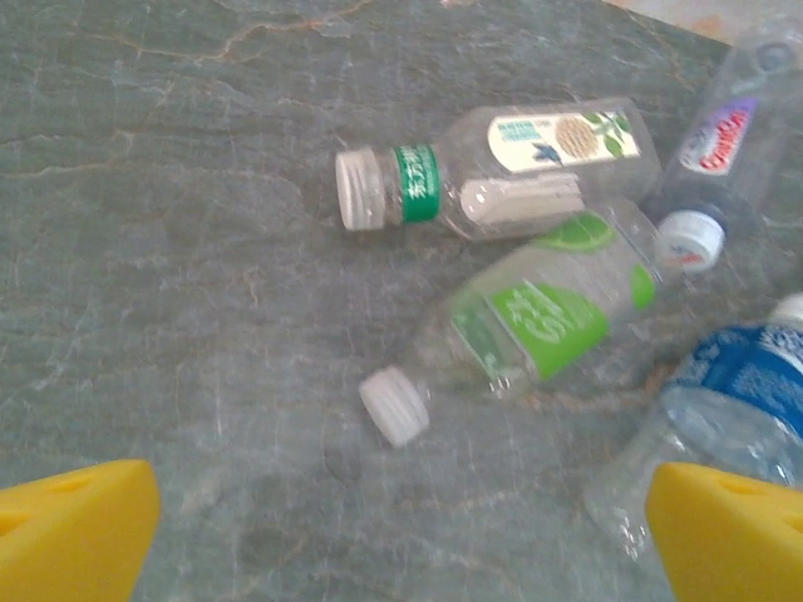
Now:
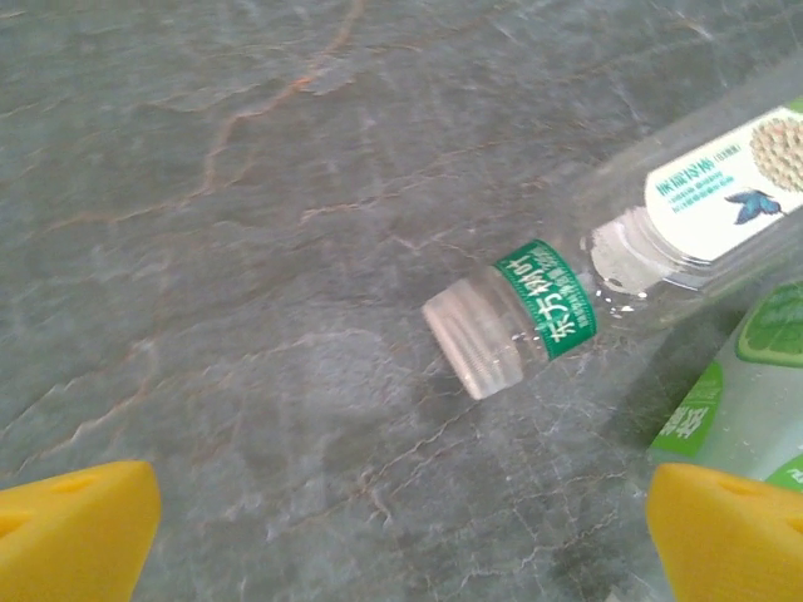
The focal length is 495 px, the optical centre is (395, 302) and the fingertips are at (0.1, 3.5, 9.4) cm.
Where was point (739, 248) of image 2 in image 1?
[530, 173]
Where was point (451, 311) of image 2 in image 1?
[355, 162]
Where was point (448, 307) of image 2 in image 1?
[354, 159]
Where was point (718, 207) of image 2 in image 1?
[526, 146]
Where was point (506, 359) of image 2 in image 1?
[376, 205]
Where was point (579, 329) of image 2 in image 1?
[428, 196]
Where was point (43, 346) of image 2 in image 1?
[46, 106]
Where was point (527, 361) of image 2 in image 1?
[388, 212]
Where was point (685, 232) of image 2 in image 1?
[504, 153]
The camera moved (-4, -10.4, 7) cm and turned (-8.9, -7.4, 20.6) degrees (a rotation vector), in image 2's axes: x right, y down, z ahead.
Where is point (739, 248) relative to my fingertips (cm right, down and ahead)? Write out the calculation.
Match in image 1: (530, 173)
Lens distortion: small
With the camera's turn undone = (530, 173) rotated by (8.9, 7.4, -20.6) degrees = (536, 24)
Parallax in y = 24 − 248 = -224 px
Pixels from centre = 24 − 302 = -278 px
Depth = (focal length × move down − pixels from centre × move ahead) / parallax = (495 × (-10.4) − (-278) × 7) / (-224) = (-5148 − (-1946)) / (-224) = -3202 / (-224) = 14.3 cm
Right of the camera ≈ 10.1 cm
Down from the camera ≈ -1.6 cm
From the fingertips = (right, down, depth) − fingertips = (10.1, -1.6, 14.3) − (0.1, 3.5, 9.4) = (10.0, -5.1, 4.9) cm
Between the fingers? no
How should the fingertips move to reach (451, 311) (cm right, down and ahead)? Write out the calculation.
Match in image 1: (355, 162)
Lens distortion: small
With the camera's turn undone = (355, 162) rotated by (8.9, 7.4, -20.6) degrees = (354, 91)
Parallax in y = 91 − 311 = -220 px
Pixels from centre = 91 − 302 = -211 px
Depth = (focal length × move down − pixels from centre × move ahead) / parallax = (495 × (-10.4) − (-211) × 7) / (-220) = (-5148 − (-1477)) / (-220) = -3671 / (-220) = 16.7 cm
Right of the camera = (x − centre x) × depth / focal length = (451 − 395) × 16.7 / 495 = 1.9 cm
Down from the camera = (y − centre y) × depth / focal length = (311 − 302) × 16.7 / 495 = 0.3 cm
From the fingertips = (right, down, depth) − fingertips = (1.9, 0.3, 16.7) − (0.1, 3.5, 9.4) = (1.8, -3.2, 7.3) cm
Between the fingers? no
